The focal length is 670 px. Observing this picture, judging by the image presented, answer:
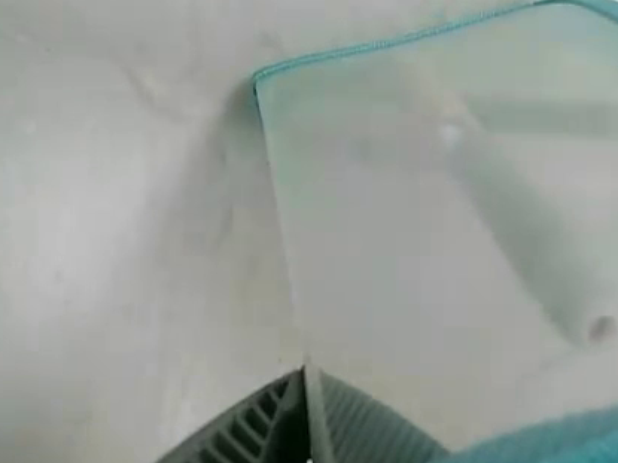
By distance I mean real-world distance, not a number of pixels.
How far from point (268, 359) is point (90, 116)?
0.370ft

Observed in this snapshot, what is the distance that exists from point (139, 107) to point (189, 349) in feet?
0.31

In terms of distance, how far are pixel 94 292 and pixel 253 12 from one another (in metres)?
0.12

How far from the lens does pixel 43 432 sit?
10.90 inches

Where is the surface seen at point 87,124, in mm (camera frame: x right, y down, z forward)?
(-81, -39, 254)

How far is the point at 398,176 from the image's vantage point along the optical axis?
0.22 metres

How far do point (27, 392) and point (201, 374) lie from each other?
70 millimetres

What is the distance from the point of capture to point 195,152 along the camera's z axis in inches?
9.97

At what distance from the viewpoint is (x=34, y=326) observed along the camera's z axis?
269 millimetres

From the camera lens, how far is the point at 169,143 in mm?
253

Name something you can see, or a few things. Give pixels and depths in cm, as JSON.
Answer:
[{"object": "pouch", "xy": [364, 197], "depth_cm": 21.6}]

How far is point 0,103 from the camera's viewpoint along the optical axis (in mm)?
255

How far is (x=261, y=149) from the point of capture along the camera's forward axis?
9.94 inches

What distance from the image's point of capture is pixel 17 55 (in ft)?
0.83

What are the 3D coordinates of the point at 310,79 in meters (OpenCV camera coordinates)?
(0.001, -0.054, 0.242)
